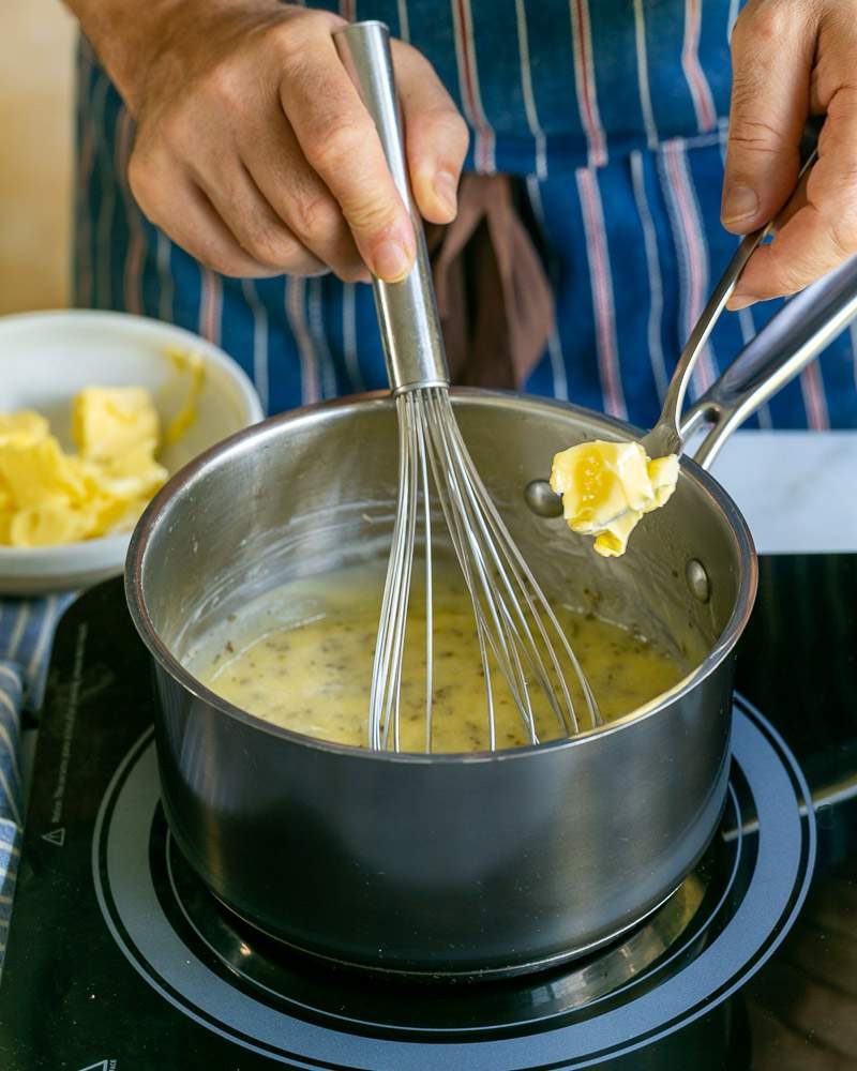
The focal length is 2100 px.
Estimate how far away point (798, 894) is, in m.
0.61
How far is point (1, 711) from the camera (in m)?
0.68
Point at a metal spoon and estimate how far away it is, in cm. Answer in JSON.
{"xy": [685, 367], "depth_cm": 61.1}
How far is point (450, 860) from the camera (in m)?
0.55
